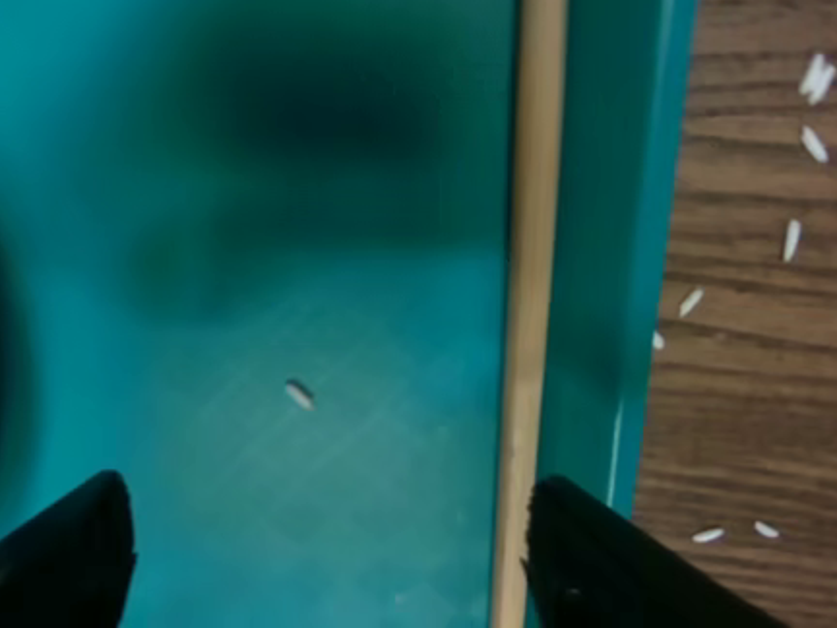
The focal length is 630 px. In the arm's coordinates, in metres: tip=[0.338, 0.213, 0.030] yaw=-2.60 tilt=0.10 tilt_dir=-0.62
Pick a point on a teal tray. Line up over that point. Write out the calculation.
Teal tray: at (185, 115)
Where the gripper would land: (334, 392)
Error right in the picture: about -0.027 m
Error up in the picture: about 0.054 m
Picture right, in the arm's axes = (cos(yaw), sin(yaw)) = (cos(-2.60), sin(-2.60)) = (-0.857, -0.516)
Picture up, in the arm's axes = (-sin(yaw), cos(yaw)) = (0.516, -0.857)
Move = error right * picture right + error up * picture up = -0.027 * (-0.857, -0.516) + 0.054 * (0.516, -0.857) = (0.051, -0.032) m
Target = tip + move = (0.338, 0.213) + (0.051, -0.032) = (0.389, 0.181) m
Length of the move = sqrt(0.051^2 + (-0.032)^2) = 0.060 m
Lined up before moving (within 0.02 m)? 0.060 >= 0.02, so no
